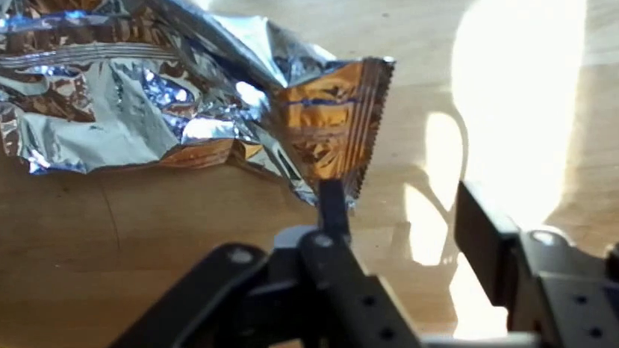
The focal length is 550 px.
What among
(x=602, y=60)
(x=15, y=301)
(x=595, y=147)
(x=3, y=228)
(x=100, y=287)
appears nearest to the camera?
(x=602, y=60)

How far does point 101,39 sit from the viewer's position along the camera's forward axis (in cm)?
20.2

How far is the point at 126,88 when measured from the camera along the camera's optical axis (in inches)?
8.50

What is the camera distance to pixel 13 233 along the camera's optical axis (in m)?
0.307

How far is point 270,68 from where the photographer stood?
0.180 metres

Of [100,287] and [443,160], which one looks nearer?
[443,160]

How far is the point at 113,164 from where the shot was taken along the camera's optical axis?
9.20 inches

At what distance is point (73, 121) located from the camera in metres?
0.225

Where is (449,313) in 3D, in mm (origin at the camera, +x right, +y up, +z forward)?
(81, -81, 322)

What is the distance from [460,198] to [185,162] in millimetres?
125

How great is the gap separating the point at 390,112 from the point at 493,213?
0.273ft

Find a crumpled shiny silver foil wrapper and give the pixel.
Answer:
[123,77]

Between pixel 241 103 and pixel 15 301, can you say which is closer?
pixel 241 103

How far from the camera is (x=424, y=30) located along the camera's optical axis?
0.622 feet

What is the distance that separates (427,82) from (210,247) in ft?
0.503

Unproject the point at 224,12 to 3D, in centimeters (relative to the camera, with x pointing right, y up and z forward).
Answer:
(-3.0, 5.8, 19.2)

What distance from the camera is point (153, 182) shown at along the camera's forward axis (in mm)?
264

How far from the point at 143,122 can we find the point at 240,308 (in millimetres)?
134
